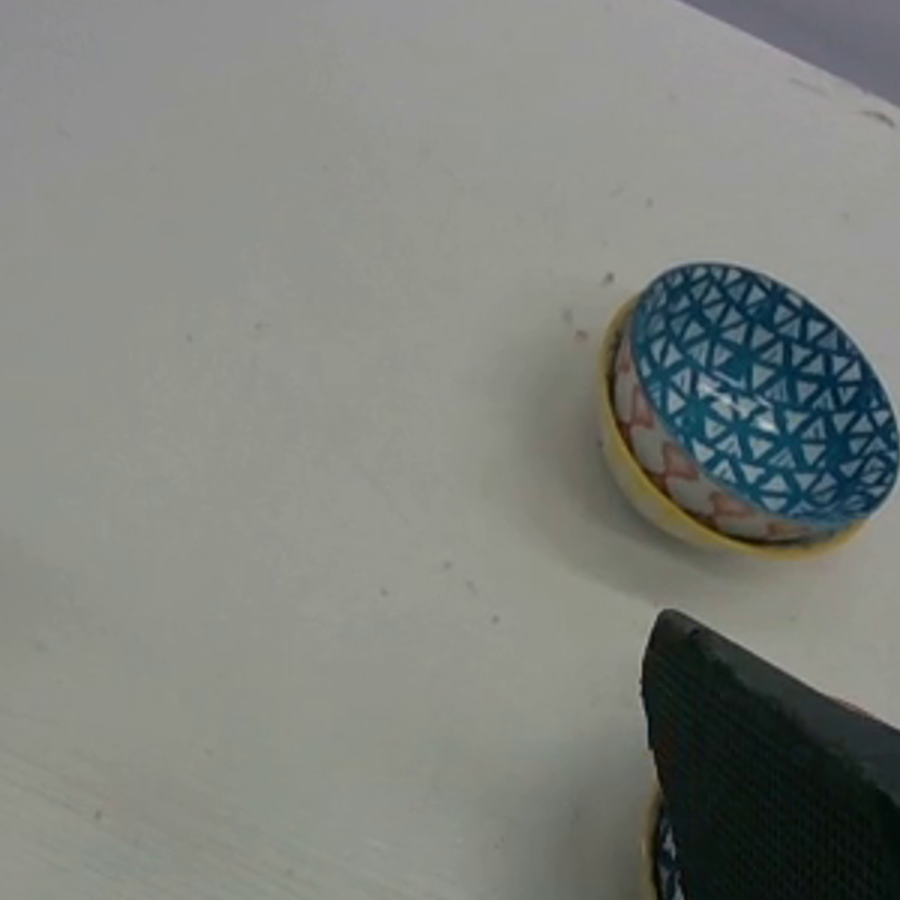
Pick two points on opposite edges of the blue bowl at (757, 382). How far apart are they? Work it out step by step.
Physical size ≈ 11.8 cm
Edge pixels: (653, 282), (878, 507)
Size in the image = √((878 − 653)² + (507 − 282)²) = 318 px
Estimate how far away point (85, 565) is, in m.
0.418
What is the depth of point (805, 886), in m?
0.096
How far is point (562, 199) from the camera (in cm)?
54.5
